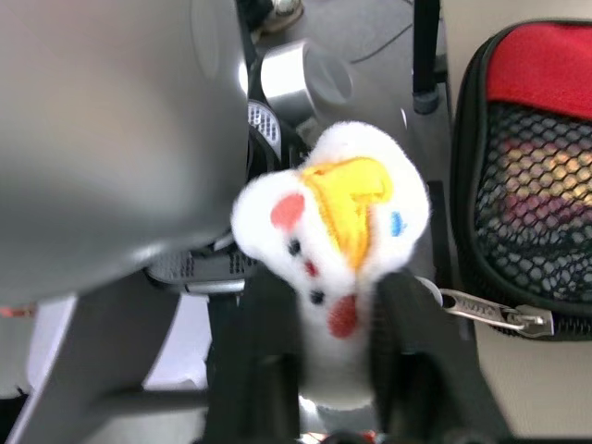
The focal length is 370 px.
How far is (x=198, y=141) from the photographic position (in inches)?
4.19

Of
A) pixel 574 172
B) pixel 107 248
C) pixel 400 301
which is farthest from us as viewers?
pixel 574 172

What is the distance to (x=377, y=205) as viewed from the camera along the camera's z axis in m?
0.07

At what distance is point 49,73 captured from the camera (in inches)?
2.92

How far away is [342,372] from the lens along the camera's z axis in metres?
0.08

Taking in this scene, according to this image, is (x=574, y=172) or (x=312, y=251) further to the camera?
(x=574, y=172)

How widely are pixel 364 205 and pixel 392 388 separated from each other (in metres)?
0.03

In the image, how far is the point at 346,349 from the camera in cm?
7.6

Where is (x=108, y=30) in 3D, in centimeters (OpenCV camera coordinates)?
(-4.2, -4.4, 8.3)

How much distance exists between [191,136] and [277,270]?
52 mm

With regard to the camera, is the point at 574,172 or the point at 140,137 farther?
the point at 574,172

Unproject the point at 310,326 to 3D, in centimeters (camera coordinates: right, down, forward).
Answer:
(0.4, 2.1, 7.4)

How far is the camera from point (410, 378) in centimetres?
6.3

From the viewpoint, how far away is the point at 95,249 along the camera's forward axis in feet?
0.30

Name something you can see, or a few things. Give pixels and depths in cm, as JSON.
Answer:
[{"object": "plush charm", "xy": [333, 230], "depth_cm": 6.9}]

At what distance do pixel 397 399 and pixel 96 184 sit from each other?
0.08m

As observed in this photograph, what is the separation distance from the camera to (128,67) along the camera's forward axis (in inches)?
3.38

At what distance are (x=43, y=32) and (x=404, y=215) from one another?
0.08 metres
